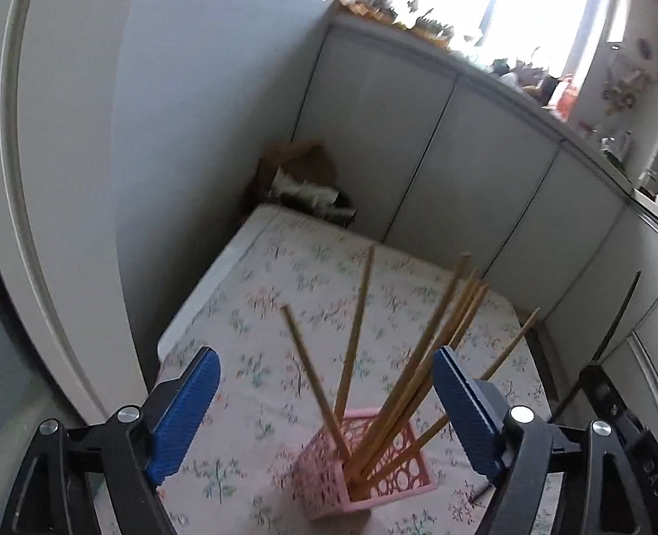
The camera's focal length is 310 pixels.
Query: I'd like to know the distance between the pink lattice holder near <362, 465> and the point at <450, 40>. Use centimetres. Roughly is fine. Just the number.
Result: 158
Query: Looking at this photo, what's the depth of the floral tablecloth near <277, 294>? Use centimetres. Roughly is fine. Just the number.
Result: 42
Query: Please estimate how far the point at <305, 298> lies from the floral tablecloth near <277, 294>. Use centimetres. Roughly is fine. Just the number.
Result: 4
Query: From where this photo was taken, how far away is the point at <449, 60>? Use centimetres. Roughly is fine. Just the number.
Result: 68
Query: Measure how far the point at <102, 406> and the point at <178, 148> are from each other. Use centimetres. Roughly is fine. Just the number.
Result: 34
